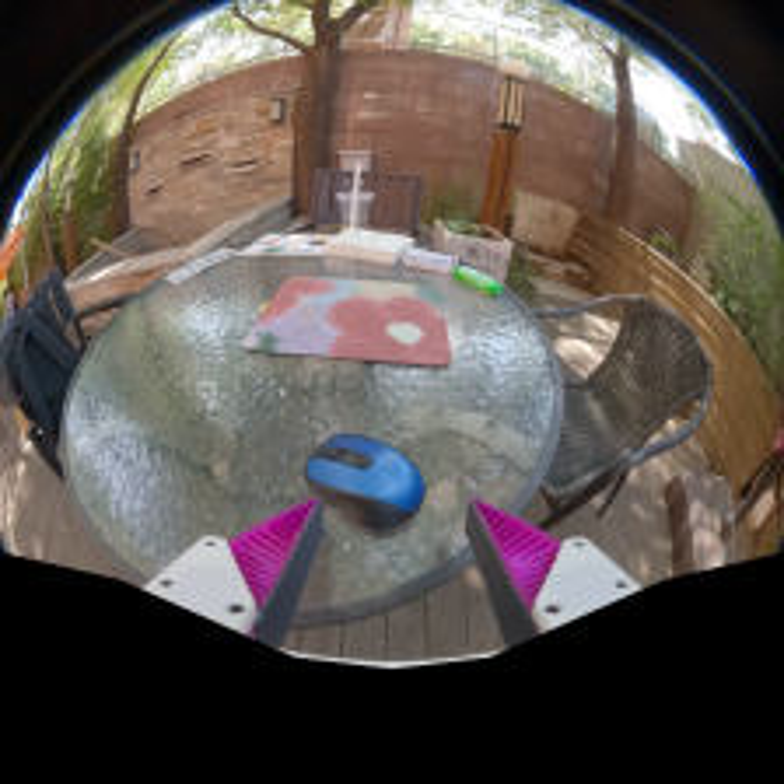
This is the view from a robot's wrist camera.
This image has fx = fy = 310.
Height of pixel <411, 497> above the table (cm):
2.3
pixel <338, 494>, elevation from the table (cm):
1.9
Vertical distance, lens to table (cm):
21.8
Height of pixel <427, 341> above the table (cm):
0.0
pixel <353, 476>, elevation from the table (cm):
2.6
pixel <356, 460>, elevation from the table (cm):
2.7
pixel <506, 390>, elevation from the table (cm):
0.0
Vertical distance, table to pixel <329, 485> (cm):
2.0
